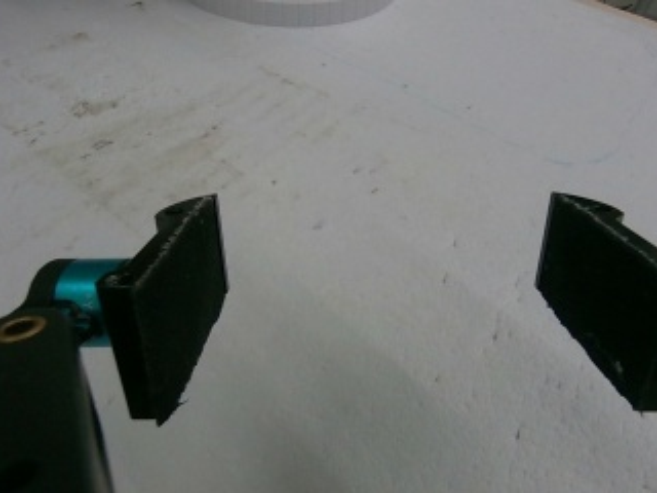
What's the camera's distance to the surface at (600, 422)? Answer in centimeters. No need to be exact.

14 cm

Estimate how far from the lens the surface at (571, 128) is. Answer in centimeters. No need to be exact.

23 cm

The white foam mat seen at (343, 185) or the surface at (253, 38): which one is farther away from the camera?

The surface at (253, 38)

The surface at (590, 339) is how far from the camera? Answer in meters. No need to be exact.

0.09 m

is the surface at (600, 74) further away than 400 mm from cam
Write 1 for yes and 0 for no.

0

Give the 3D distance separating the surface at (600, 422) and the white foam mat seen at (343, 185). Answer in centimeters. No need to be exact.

13 cm

